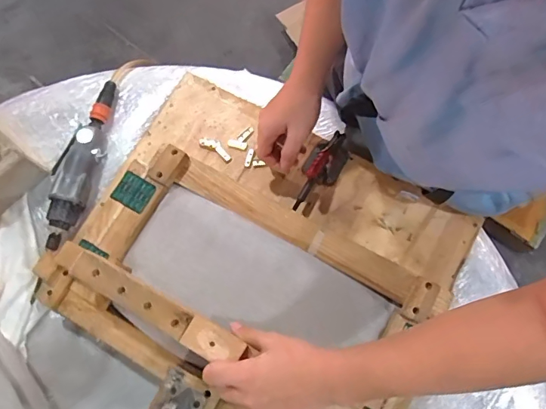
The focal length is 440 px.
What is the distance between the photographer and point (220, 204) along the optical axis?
2.130ft

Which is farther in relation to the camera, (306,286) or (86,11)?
(86,11)

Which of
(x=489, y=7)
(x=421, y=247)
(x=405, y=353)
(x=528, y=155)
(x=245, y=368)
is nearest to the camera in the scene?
(x=489, y=7)

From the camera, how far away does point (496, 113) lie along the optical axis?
308 millimetres

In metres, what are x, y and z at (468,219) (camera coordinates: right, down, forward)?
(0.302, 0.024, 0.667)

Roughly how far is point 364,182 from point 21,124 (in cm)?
58.1

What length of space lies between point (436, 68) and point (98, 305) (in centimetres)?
52.0

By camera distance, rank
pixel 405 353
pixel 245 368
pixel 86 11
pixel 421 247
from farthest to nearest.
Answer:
pixel 86 11 → pixel 421 247 → pixel 245 368 → pixel 405 353

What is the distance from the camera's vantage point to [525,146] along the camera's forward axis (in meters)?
0.304

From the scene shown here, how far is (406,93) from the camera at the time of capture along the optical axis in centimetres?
40.1

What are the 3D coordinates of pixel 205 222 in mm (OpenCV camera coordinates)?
(-95, 25, 631)

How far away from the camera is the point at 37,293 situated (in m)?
0.642

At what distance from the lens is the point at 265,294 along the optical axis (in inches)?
23.40

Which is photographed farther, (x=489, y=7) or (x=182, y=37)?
(x=182, y=37)

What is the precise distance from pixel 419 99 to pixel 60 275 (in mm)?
520

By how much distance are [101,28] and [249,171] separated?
1.390 meters

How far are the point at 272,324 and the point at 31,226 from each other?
0.416 metres

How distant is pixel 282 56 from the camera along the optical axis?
170.8cm

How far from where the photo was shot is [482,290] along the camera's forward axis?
668 mm

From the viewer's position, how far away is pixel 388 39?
362 millimetres

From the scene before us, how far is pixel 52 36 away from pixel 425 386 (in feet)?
5.864

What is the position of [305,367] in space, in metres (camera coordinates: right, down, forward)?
(0.034, 0.170, 0.458)

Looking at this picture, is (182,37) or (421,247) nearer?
(421,247)
